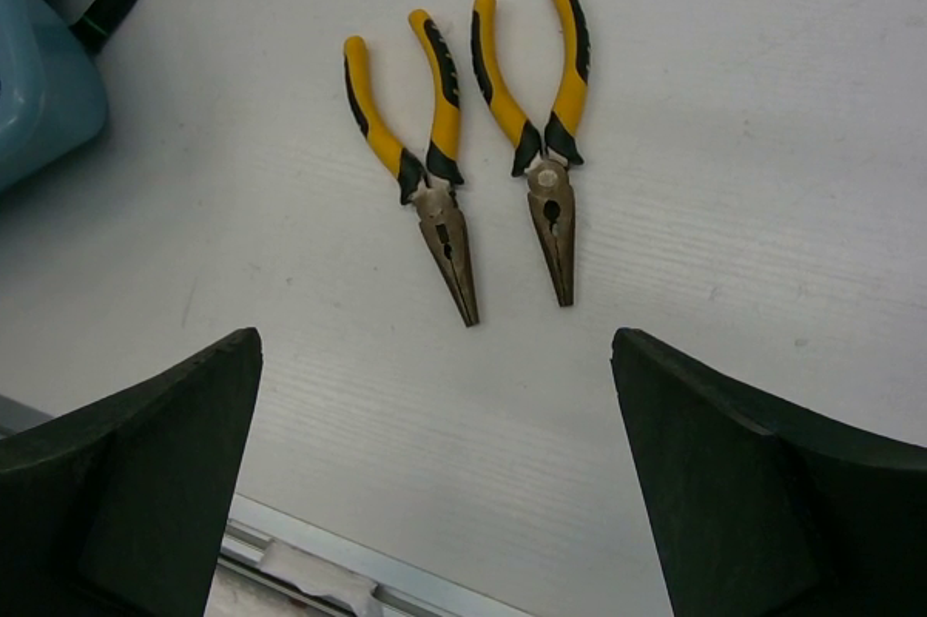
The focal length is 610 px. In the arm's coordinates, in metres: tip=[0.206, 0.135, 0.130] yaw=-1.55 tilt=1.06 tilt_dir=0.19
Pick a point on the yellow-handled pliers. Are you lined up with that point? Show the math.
Yellow-handled pliers: pixel (424, 185)
Spot straight below the gripper: (523, 356)
Gap right in the picture ≈ -0.043 m
Gap up in the picture ≈ 0.084 m
Picture right, in the arm's axes = (cos(yaw), sin(yaw)) = (cos(-1.55), sin(-1.55)) = (0.021, -1.000)
Picture up, in the arm's axes = (-sin(yaw), cos(yaw)) = (1.000, 0.021)
Move = gap right * picture right + gap up * picture up = -0.043 * (0.021, -1.000) + 0.084 * (1.000, 0.021) = (0.083, 0.045) m
Goal = tip + move = (0.206, 0.135) + (0.083, 0.045) = (0.289, 0.180) m
Length of the move = sqrt(0.083^2 + 0.045^2) = 0.094 m
Lined up (within 0.02 m)? 0.094 >= 0.02, so no
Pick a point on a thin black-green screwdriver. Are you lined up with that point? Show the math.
Thin black-green screwdriver: pixel (110, 8)
Spot straight below the gripper: (523, 356)
Gap right in the picture ≈ -0.248 m
Gap up in the picture ≈ 0.216 m
Picture right, in the arm's axes = (cos(yaw), sin(yaw)) = (cos(-1.55), sin(-1.55)) = (0.021, -1.000)
Picture up, in the arm's axes = (-sin(yaw), cos(yaw)) = (1.000, 0.021)
Move = gap right * picture right + gap up * picture up = -0.248 * (0.021, -1.000) + 0.216 * (1.000, 0.021) = (0.211, 0.253) m
Goal = tip + move = (0.206, 0.135) + (0.211, 0.253) = (0.417, 0.388) m
Length of the move = sqrt(0.211^2 + 0.253^2) = 0.329 m
Lined up (within 0.02 m)? 0.329 >= 0.02, so no
